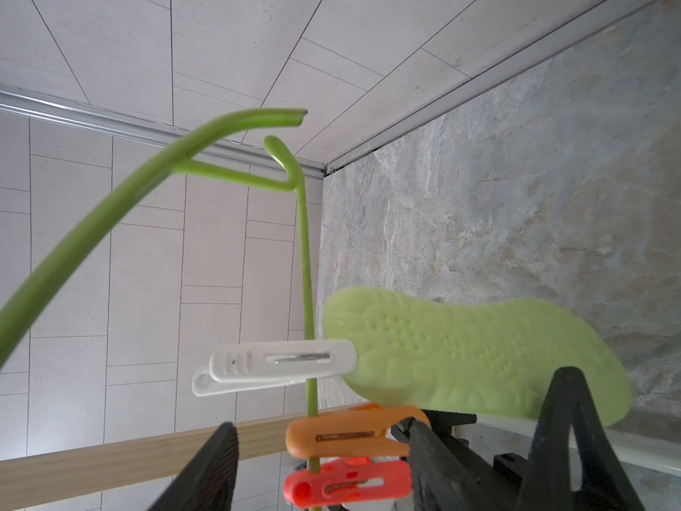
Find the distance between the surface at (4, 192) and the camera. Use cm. Roughly 45.9 cm from the viewpoint.
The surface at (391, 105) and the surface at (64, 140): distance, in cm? The distance is about 58.5 cm.
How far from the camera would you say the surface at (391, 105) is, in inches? 18.1 in, roughly.
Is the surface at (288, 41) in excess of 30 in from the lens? nope
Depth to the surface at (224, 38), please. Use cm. Estimated at 33.9 cm.
